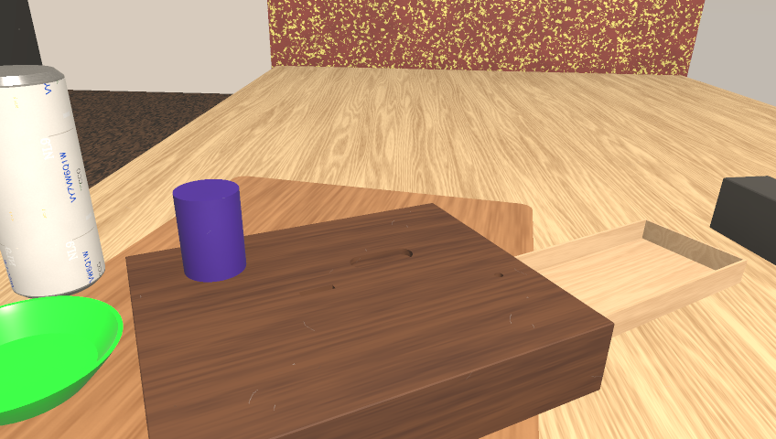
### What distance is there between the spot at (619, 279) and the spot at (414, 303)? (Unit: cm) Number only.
18

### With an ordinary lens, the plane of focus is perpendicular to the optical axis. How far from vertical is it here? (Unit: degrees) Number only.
24

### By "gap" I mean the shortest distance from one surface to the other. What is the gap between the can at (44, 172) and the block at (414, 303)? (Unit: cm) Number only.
5

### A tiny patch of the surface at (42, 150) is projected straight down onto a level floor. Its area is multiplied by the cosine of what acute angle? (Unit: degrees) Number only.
90

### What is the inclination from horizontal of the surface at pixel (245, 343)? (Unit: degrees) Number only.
0

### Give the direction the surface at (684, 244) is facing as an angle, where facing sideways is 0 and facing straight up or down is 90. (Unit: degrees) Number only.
0

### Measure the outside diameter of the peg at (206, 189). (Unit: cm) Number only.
3

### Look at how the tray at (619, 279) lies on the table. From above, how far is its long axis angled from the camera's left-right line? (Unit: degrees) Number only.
30

